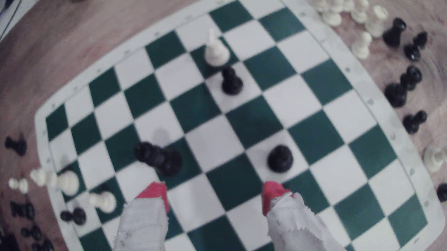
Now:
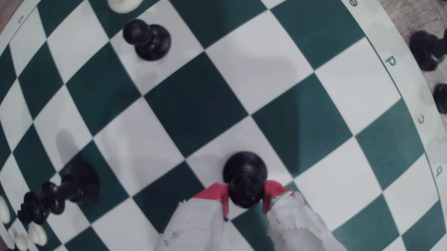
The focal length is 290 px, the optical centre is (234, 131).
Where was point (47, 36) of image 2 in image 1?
[154, 69]
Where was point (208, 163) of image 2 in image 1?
[259, 154]
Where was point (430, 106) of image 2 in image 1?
[399, 128]
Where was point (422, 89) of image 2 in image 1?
[393, 118]
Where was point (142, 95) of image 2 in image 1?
[223, 113]
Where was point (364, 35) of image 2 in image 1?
[352, 88]
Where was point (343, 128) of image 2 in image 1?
[339, 139]
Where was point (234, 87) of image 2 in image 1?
[277, 113]
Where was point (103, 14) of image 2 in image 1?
[200, 64]
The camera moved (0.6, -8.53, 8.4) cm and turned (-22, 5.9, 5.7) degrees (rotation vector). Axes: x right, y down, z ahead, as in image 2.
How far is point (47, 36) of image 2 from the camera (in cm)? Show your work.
Match in image 1: (154, 69)
Lens distortion: too large to triangulate
Depth ~ 13.6 cm
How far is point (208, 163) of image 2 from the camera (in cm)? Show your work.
Match in image 1: (259, 154)
Lens distortion: small
Corrected for the turn = (259, 154) rotated by (22, -5.9, -5.7) degrees = (226, 39)
Parallax in y = 39 - 163 = -124 px
Pixels from centre = 39 - 131 = -92 px
Depth = (focal length * move down - pixels from centre * move ahead) / parallax = (290 * (-8.53) - (-92) * 8.4) / (-124) = (-2473.7 - (-772.8)) / (-124) = -1700.9 / (-124) = 13.7 cm
